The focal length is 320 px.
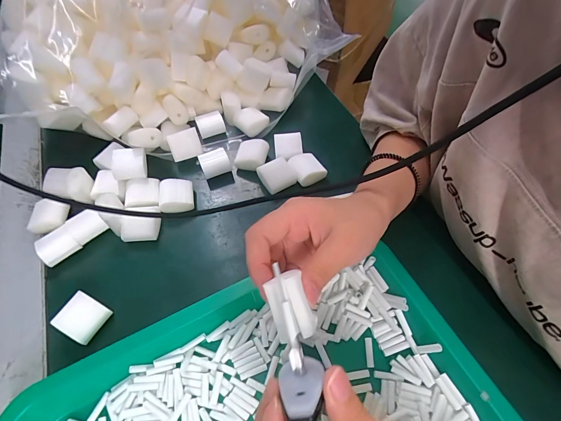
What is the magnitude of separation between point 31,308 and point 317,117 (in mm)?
374

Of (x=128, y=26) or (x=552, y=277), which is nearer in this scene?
(x=552, y=277)

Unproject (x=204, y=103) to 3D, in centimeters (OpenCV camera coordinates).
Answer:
(-10.2, -14.4, 42.5)

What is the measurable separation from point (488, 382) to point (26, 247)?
0.435 metres

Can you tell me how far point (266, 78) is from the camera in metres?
0.419

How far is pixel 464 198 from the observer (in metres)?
0.244

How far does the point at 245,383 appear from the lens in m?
0.254

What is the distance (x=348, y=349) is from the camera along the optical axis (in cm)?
26.6

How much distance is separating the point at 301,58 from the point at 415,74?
0.221m

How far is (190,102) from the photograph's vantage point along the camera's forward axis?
41.1cm

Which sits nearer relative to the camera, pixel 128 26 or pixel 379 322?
pixel 379 322

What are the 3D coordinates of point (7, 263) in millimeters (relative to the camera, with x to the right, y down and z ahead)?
(-279, 54, 324)

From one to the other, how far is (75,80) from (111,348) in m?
0.289

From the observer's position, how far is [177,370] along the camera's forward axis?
0.843 ft

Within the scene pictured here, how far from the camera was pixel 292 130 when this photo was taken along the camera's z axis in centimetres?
39.6

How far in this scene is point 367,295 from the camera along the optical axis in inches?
10.86

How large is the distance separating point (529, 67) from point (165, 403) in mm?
330

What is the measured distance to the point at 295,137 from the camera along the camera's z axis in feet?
1.277

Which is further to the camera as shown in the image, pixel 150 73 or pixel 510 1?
pixel 150 73

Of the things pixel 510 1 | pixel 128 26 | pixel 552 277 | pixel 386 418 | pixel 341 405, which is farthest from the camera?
pixel 128 26

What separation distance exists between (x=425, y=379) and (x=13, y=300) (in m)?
0.377

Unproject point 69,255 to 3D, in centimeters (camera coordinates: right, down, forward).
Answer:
(-21.4, 4.5, 32.1)

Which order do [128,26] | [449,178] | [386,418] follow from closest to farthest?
[386,418], [449,178], [128,26]
